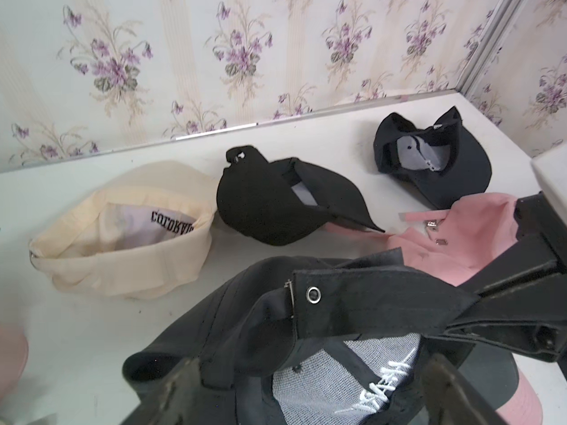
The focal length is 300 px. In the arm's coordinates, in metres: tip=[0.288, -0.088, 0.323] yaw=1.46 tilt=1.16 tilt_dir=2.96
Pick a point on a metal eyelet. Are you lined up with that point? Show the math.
Metal eyelet: pixel (314, 295)
Where the gripper would land if lowered vertically: (283, 420)
Offset right in the picture ≈ 0.007 m
Offset up in the picture ≈ 0.040 m
Picture right, in the arm's axes = (cos(yaw), sin(yaw)) = (cos(1.46), sin(1.46)) = (0.111, 0.994)
Picture up, in the arm's axes = (-sin(yaw), cos(yaw)) = (-0.994, 0.111)
Move = offset right * picture right + offset up * picture up = 0.007 * (0.111, 0.994) + 0.040 * (-0.994, 0.111) = (-0.039, 0.011) m
Target = tip + move = (0.288, -0.088) + (-0.039, 0.011) = (0.249, -0.077) m
Distance to move = sqrt((-0.039)^2 + 0.011^2) = 0.041 m
Lined up (within 0.02 m)? 0.041 >= 0.02, so no
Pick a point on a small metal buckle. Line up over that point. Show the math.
Small metal buckle: pixel (288, 291)
Where the gripper would land if lowered vertically: (283, 420)
Offset right in the picture ≈ -0.007 m
Offset up in the picture ≈ 0.043 m
Picture right, in the arm's axes = (cos(yaw), sin(yaw)) = (cos(1.46), sin(1.46)) = (0.111, 0.994)
Picture up, in the arm's axes = (-sin(yaw), cos(yaw)) = (-0.994, 0.111)
Move = offset right * picture right + offset up * picture up = -0.007 * (0.111, 0.994) + 0.043 * (-0.994, 0.111) = (-0.044, -0.002) m
Target = tip + move = (0.288, -0.088) + (-0.044, -0.002) = (0.244, -0.090) m
Distance to move = sqrt((-0.044)^2 + (-0.002)^2) = 0.044 m
Lined up before moving (within 0.02 m)? 0.044 >= 0.02, so no
